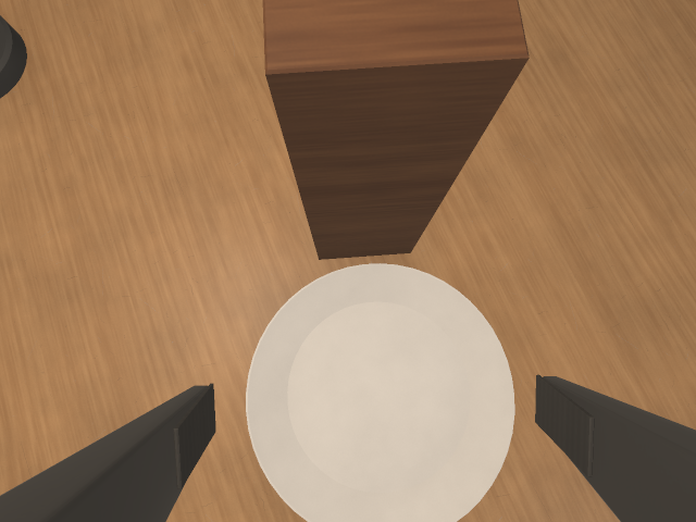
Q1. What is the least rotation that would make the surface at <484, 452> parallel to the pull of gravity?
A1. 60 degrees.

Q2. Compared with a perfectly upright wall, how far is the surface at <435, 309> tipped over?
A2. 62 degrees.

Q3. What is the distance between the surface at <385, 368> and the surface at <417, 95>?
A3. 8.9 in.

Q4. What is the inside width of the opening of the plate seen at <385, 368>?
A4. 7.3 in.

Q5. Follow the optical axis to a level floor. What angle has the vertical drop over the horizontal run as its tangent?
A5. 77 degrees.

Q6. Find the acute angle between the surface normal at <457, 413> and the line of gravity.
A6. 0 degrees.

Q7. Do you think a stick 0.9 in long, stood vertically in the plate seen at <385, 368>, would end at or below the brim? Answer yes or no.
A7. No.

